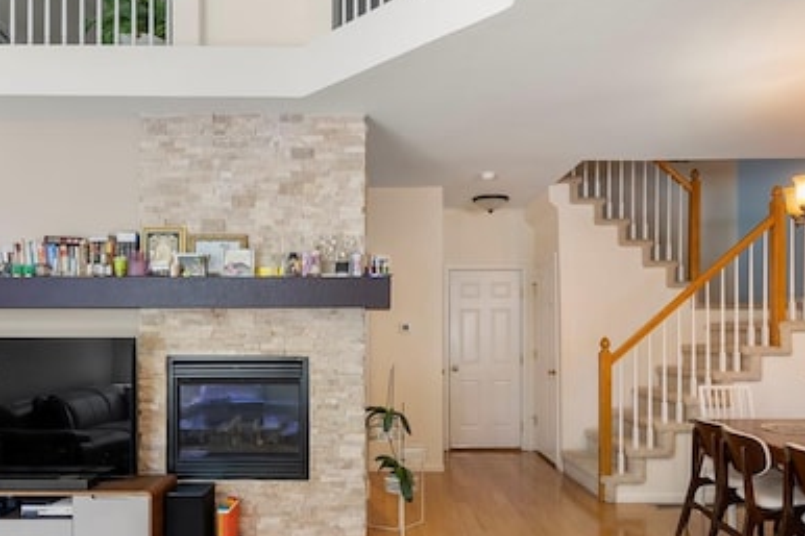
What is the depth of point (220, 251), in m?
4.020
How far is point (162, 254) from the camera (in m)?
4.016
